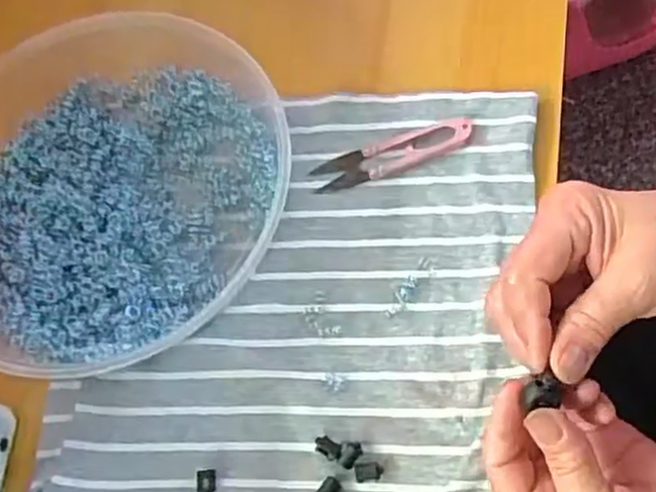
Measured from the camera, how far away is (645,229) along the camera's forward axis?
0.29m

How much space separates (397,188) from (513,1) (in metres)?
0.16

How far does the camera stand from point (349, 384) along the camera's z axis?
15.60 inches

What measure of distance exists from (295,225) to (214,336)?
81 mm

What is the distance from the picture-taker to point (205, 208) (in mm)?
448

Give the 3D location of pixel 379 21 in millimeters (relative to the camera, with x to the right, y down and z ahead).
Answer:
(37, -158, 499)

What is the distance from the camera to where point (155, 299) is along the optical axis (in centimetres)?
42.5

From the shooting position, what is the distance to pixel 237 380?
16.19 inches

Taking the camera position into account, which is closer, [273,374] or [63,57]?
[273,374]

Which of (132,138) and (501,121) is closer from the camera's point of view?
(501,121)

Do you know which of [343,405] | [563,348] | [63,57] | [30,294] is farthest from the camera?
[63,57]

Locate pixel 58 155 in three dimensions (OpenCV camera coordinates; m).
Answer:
(-0.167, -0.056, 0.479)

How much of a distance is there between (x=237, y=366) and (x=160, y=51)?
0.21 m

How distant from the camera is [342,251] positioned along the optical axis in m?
0.43

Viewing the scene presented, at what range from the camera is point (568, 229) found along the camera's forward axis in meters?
0.29

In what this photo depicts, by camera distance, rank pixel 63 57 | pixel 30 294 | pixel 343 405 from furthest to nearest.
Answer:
pixel 63 57 → pixel 30 294 → pixel 343 405

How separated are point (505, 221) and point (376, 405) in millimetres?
132

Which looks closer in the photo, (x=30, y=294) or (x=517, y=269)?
(x=517, y=269)

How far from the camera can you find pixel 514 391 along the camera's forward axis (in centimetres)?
30.4

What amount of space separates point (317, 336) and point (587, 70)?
0.79 meters

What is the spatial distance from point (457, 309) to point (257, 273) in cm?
12.2

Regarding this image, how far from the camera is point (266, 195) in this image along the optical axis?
43.4 cm

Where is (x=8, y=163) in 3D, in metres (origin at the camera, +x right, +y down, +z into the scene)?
(-0.198, -0.051, 0.484)
